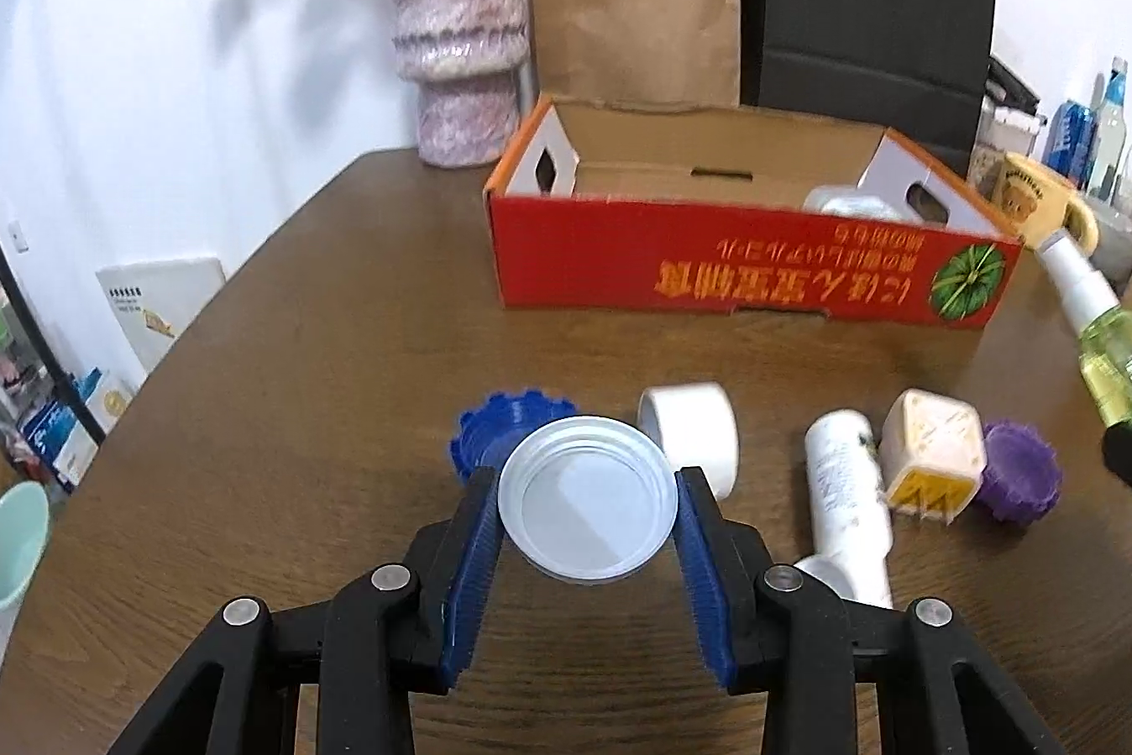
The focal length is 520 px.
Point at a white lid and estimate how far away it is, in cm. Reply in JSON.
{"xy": [588, 508], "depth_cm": 11.0}
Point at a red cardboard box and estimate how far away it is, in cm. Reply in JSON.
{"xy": [746, 259], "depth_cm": 25.8}
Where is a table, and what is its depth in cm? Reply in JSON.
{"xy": [296, 418], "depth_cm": 22.5}
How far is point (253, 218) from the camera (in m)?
0.636
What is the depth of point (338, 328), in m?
0.281
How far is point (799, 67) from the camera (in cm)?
38.8
